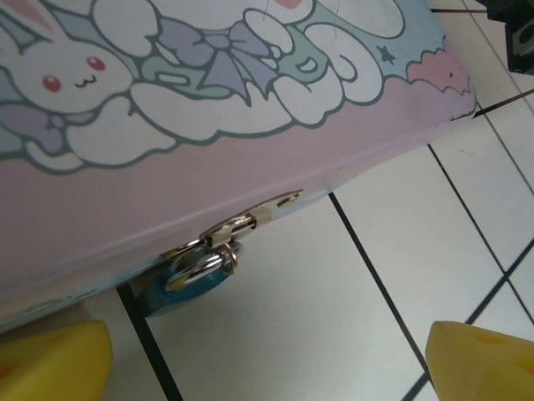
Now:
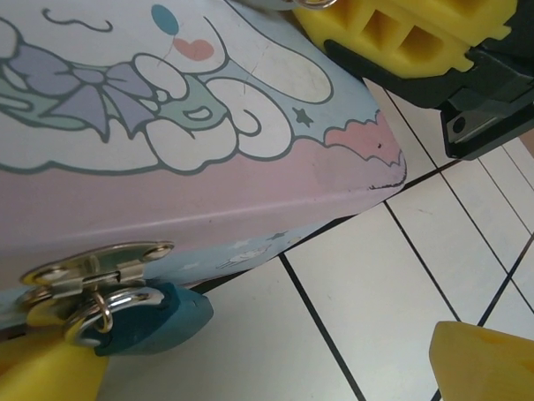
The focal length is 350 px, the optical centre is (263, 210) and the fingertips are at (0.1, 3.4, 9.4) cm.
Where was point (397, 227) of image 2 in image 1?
[439, 168]
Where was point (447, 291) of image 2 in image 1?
[486, 233]
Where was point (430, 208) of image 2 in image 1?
[472, 148]
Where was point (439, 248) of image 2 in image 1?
[480, 191]
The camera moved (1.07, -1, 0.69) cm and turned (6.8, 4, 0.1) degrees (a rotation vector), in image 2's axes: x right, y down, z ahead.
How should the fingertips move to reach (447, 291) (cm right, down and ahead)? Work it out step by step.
Match in image 1: (486, 233)
Lens distortion: small
Corrected for the turn = (486, 233) rotated by (-6.8, -4, -0.1) degrees = (456, 273)
Shift in y = 273 - 291 = -18 px
Pixels from centre = 273 - 210 = 63 px
Depth = (focal length · move down - pixels from centre · move ahead) / shift = (350 · (-1) - 63 · 0.69) / (-18) = (-350 - 43.47) / (-18) = -393.47 / (-18) = 21.9 cm
Right of the camera = (x - centre x) · depth / focal length = (447 - 263) · 21.9 / 350 = 11.5 cm
Down from the camera = (y - centre y) · depth / focal length = (291 - 210) · 21.9 / 350 = 5.1 cm
Offset = (right, down, depth) - fingertips = (11.5, 5.1, 21.9) - (0.1, 3.4, 9.4) = (11.4, 1.7, 12.5) cm
If I closed now, would that point be between the fingertips? no
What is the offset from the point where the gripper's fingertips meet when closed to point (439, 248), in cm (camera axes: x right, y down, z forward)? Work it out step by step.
Match in image 1: (480, 191)
Lens distortion: small
Corrected for the turn = (480, 191) rotated by (-6.8, -4, -0.1) degrees = (448, 232)
Shift in y = 232 - 248 = -16 px
Pixels from centre = 232 - 210 = 22 px
Depth = (focal length · move down - pixels from centre · move ahead) / shift = (350 · (-1) - 22 · 0.69) / (-16) = (-350 - 15.18) / (-16) = -365.18 / (-16) = 22.8 cm
Right of the camera = (x - centre x) · depth / focal length = (439 - 263) · 22.8 / 350 = 11.5 cm
Down from the camera = (y - centre y) · depth / focal length = (248 - 210) · 22.8 / 350 = 2.5 cm
Offset = (right, down, depth) - fingertips = (11.5, 2.5, 22.8) - (0.1, 3.4, 9.4) = (11.4, -0.9, 13.4) cm
If I closed now, would that point be between the fingertips? no
